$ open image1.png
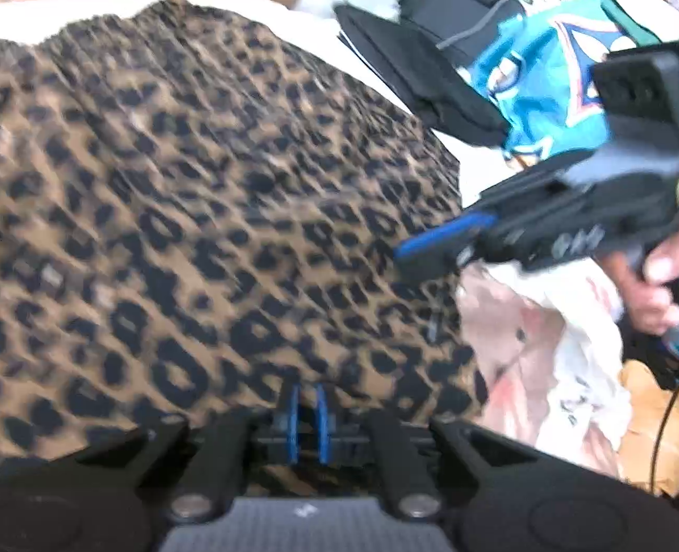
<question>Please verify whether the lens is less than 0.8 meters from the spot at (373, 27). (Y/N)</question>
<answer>Y.</answer>
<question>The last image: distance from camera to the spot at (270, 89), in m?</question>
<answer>Approx. 0.318 meters.</answer>
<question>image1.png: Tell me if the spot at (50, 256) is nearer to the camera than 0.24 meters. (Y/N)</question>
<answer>Y.</answer>
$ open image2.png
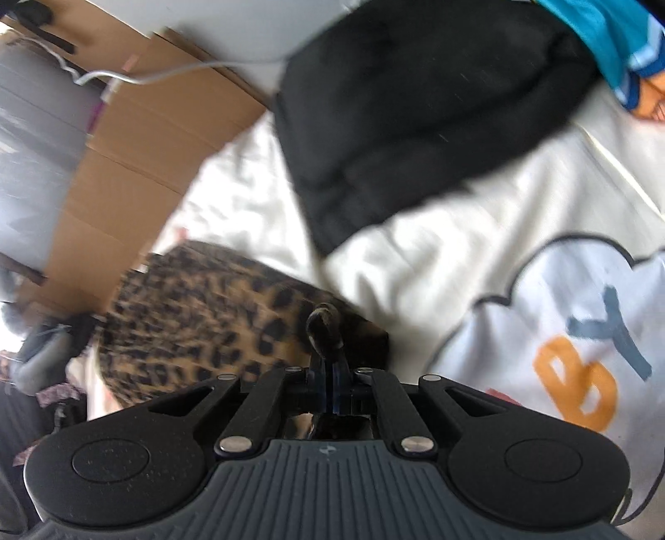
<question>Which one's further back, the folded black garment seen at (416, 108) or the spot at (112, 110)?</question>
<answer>The spot at (112, 110).</answer>
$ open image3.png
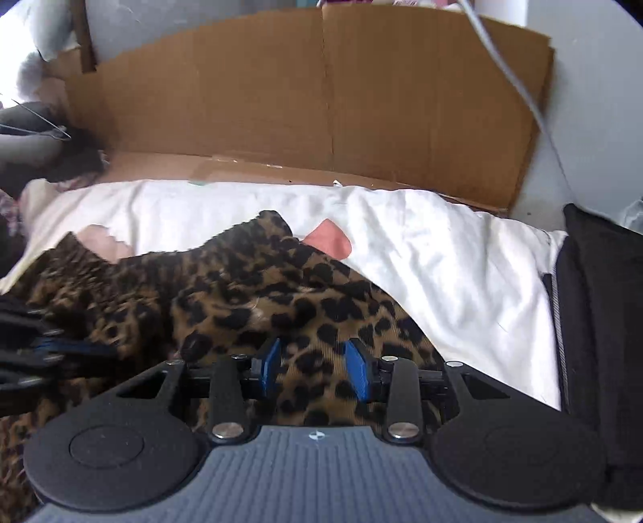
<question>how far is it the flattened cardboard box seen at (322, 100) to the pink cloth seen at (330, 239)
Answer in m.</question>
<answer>Approx. 0.176 meters.</answer>
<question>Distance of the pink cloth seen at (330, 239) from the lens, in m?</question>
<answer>Approx. 0.270 meters.</answer>
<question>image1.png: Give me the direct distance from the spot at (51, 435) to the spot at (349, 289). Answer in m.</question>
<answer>Approx. 0.181 meters.</answer>
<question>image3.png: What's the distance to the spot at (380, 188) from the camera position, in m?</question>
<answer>Approx. 0.345 meters.</answer>
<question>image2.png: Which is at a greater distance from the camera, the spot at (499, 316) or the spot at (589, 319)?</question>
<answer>The spot at (499, 316).</answer>
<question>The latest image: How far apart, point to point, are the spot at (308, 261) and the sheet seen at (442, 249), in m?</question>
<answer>Approx. 0.116 meters.</answer>
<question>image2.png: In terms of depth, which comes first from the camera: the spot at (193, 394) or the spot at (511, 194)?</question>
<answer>The spot at (193, 394).</answer>
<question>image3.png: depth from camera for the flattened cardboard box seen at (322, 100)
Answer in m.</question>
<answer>Approx. 0.311 meters.</answer>
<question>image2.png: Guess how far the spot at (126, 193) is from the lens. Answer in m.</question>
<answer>Approx. 0.458 meters.</answer>
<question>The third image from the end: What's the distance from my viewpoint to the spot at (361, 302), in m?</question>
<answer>Approx. 0.237 meters.</answer>
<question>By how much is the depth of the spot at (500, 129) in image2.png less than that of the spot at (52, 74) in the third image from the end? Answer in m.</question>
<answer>0.041 meters.</answer>
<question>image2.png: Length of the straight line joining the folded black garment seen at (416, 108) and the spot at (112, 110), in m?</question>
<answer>Approx. 0.427 meters.</answer>
